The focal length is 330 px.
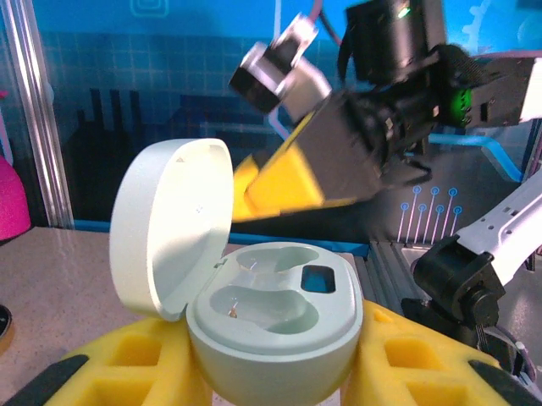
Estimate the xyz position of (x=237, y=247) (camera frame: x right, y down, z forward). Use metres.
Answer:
(-0.069, 0.093, 0.683)

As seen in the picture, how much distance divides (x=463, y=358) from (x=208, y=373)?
1.95 inches

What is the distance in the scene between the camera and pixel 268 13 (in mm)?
601

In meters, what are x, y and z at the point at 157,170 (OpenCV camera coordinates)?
(-0.021, -0.006, 0.062)

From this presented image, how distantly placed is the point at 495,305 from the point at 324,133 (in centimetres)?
32.8

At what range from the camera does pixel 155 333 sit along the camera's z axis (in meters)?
0.069

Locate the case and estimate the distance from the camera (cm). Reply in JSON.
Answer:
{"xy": [275, 330], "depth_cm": 6.7}

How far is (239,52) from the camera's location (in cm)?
62.9

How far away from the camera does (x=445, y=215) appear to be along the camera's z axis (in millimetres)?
696

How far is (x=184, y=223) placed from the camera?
89 mm

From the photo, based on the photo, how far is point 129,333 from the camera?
6.9 centimetres

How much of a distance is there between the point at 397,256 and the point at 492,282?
12.02 inches

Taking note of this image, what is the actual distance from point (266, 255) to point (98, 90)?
73.4 cm

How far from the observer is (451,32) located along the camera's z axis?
0.582 metres

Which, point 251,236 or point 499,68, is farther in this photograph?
point 251,236

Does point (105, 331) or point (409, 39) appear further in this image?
point (105, 331)

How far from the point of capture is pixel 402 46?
0.777ft

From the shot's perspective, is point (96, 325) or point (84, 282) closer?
point (96, 325)
